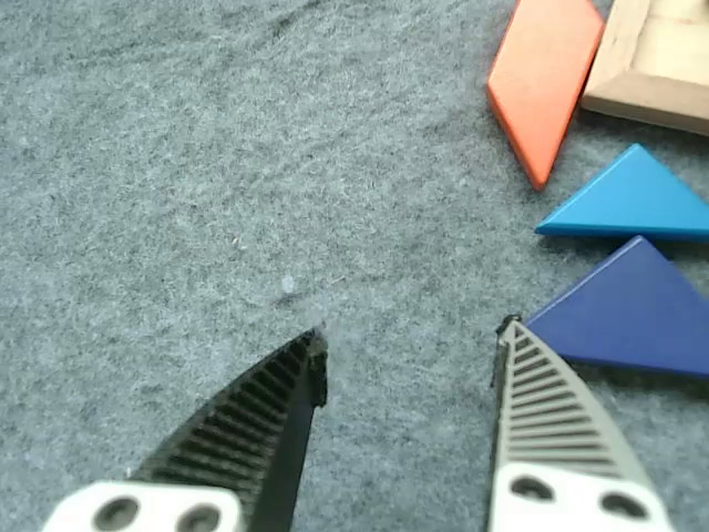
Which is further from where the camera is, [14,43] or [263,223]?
[14,43]

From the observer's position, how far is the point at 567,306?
5.13 inches

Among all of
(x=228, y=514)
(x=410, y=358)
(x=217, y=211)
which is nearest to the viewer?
(x=228, y=514)

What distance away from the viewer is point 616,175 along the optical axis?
0.438ft

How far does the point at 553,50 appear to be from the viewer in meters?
0.142

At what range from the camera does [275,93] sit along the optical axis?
0.174 meters

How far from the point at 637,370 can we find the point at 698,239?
37mm

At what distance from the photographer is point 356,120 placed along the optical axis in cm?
16.4

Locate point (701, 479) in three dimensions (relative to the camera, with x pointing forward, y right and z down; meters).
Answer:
(0.125, 0.087, 0.054)

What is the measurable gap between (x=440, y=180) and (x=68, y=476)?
0.159 m

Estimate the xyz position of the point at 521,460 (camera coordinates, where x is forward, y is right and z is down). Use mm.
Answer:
(78, 26, 30)

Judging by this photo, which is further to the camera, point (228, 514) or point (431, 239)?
point (431, 239)

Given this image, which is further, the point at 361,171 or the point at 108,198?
the point at 108,198

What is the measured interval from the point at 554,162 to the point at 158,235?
0.132 meters

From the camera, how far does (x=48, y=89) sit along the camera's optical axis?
20.1 centimetres

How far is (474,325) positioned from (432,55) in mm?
87

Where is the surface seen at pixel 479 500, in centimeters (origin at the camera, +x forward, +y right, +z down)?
(13.8, 3.4, 6.4)

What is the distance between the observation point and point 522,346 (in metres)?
0.110

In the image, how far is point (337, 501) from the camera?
14.7 centimetres

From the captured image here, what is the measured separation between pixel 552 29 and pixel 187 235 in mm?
131

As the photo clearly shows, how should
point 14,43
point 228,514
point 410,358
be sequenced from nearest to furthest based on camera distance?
point 228,514 < point 410,358 < point 14,43

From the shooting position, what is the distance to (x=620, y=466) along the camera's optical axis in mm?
74

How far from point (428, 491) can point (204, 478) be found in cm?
8.1
